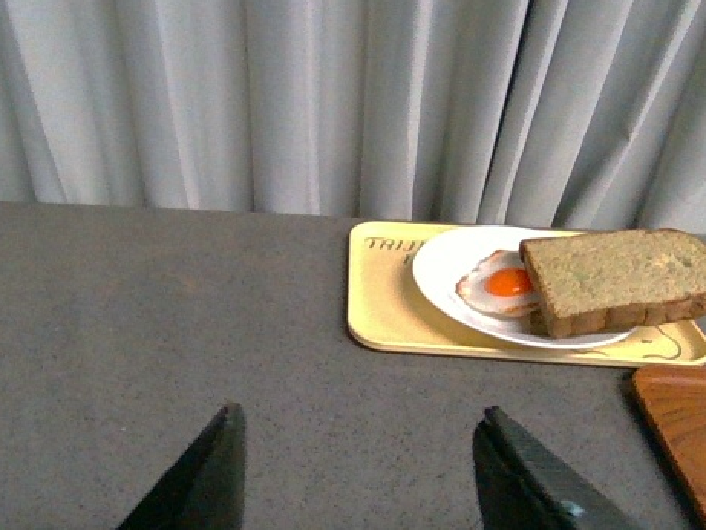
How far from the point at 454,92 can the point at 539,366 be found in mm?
319

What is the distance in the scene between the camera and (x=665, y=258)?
528 mm

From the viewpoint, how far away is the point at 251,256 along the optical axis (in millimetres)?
657

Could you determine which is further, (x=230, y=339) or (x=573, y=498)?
(x=230, y=339)

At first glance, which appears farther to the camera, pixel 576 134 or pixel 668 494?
pixel 576 134

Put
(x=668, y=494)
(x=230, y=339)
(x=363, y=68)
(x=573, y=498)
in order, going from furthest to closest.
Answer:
(x=363, y=68) > (x=230, y=339) > (x=668, y=494) > (x=573, y=498)

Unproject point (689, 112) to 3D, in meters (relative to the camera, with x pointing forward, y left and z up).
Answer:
(0.683, -0.355, 0.161)

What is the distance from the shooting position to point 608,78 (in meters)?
0.654

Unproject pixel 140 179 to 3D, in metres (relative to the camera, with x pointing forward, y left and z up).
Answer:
(0.720, 0.255, 0.102)

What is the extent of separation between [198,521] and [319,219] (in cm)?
68.1

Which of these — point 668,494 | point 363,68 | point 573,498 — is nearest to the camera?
point 573,498

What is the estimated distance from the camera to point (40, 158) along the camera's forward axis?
674 millimetres

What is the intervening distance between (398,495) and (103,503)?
184mm

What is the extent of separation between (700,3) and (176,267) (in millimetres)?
576

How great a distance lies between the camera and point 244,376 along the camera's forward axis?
0.476 m

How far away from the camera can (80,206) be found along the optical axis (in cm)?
75.4

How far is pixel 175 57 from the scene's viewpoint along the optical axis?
63.6 cm

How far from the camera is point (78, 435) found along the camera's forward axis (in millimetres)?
409

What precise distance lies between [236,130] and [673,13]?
0.456 meters

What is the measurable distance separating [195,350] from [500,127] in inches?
15.84

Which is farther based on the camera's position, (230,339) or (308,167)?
(308,167)

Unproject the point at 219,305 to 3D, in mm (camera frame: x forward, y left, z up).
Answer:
(566, 126, -38)

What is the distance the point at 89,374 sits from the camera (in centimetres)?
46.7
